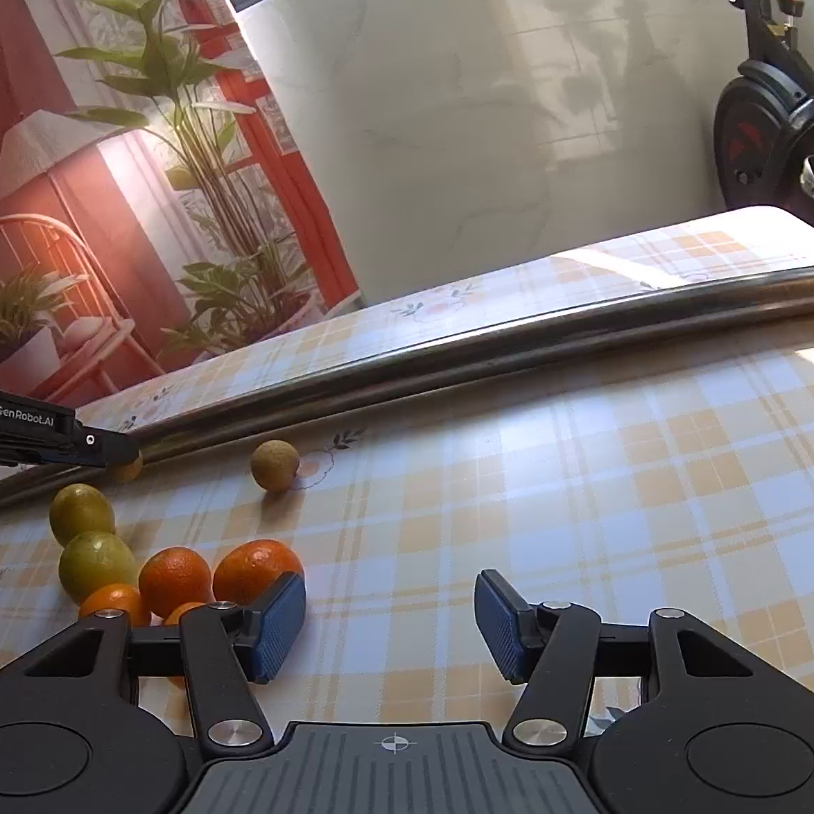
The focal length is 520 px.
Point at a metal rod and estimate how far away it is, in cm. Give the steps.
Location: (541, 339)
Edge pixels: (542, 313), (553, 363)
Size in pixels = √((553 − 542)² + (363 − 313)²) = 51 px
Physical size ≈ 2.7 cm
Depth = focal length × physical size / size in pixels = 520 × 2.7 / 51 = 27.5 cm
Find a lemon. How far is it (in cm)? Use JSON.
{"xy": [79, 508], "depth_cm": 29.1}
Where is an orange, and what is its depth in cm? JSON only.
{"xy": [245, 574], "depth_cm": 20.3}
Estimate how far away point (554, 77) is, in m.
0.94
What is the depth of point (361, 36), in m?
0.91
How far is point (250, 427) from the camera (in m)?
0.32
